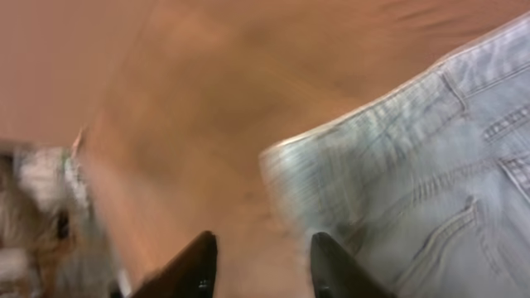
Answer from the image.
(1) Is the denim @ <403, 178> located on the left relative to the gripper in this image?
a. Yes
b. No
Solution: b. No
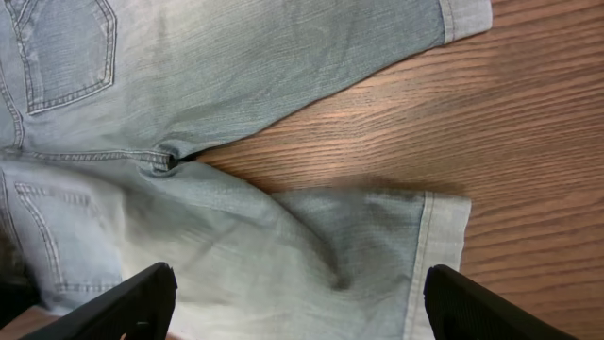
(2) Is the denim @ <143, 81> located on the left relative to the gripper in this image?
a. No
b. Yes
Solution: b. Yes
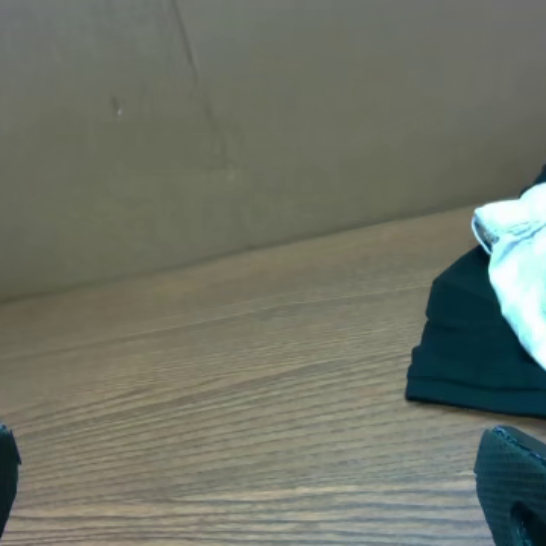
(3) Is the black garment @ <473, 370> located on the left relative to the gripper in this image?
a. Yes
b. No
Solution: b. No
